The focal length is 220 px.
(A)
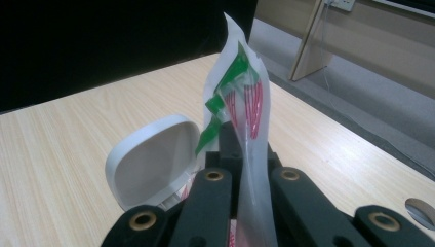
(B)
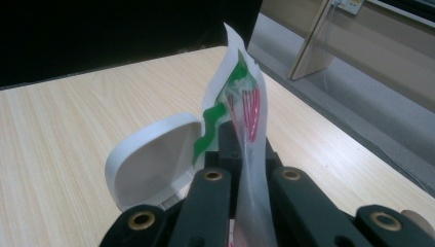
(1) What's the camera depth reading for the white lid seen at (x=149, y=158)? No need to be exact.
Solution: 142 mm
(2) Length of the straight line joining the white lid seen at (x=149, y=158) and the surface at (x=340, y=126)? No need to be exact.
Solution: 1728 mm
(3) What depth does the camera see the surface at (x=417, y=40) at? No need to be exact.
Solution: 1221 mm
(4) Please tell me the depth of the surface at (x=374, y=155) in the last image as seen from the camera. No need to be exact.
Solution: 427 mm
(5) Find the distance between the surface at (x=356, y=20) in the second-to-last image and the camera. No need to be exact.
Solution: 1388 mm
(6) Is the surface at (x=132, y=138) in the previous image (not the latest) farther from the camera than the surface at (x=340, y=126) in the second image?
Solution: No
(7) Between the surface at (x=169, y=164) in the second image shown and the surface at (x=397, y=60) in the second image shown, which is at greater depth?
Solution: The surface at (x=397, y=60) in the second image shown
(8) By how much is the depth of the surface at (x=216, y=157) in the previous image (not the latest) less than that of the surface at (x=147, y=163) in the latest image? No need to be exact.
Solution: 58 mm
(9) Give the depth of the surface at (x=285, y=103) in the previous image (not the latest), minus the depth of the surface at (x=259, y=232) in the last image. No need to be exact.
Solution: 430 mm
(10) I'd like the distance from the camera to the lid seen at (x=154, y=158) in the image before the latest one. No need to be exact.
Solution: 161 mm
